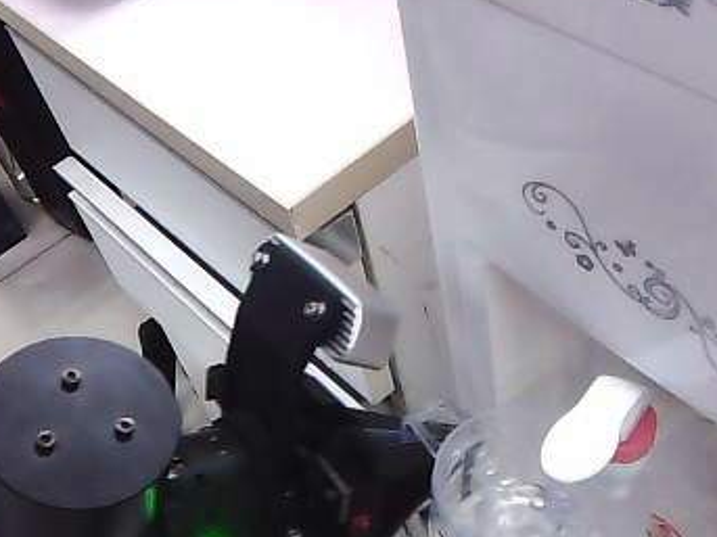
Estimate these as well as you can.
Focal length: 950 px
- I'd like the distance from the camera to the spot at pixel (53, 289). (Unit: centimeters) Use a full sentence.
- In this image, the depth of the spot at pixel (53, 289) is roughly 159.7 centimeters.
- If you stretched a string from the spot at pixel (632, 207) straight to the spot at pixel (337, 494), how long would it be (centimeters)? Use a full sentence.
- From the spot at pixel (632, 207) to the spot at pixel (337, 494) it is 15.3 centimeters.
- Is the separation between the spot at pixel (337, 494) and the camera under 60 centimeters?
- Yes
